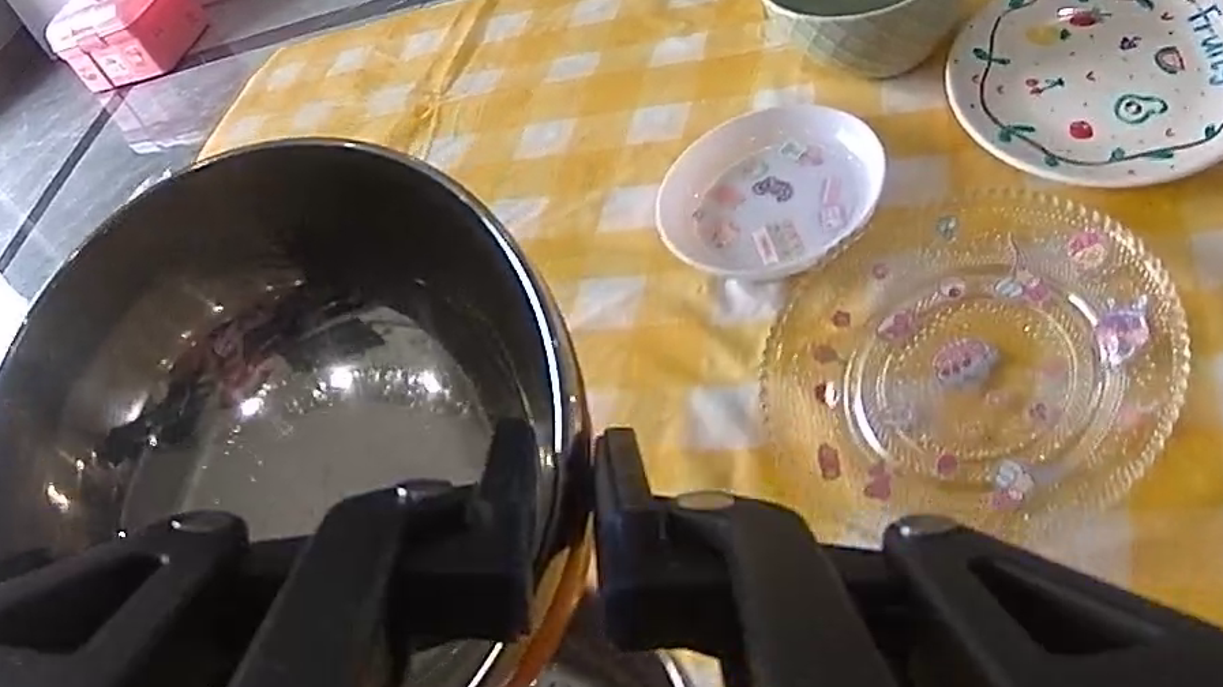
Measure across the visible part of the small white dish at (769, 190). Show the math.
Physical span ≈ 9.4 cm
Edge pixels: (667, 246), (878, 140)
Span in pixels = √((878 - 667)² + (246 - 140)²) = 236 px
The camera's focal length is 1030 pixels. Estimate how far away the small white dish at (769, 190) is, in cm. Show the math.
Depth = focal length × physical span / span in pixels = 1030 × 9.4 / 236 = 41.0 cm
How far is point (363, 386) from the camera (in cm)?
17.5
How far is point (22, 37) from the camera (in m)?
2.236
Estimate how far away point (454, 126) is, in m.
0.541
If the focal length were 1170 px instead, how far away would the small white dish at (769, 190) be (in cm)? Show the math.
Depth = focal length × physical span / span in pixels = 1170 × 9.4 / 236 = 46.6 cm
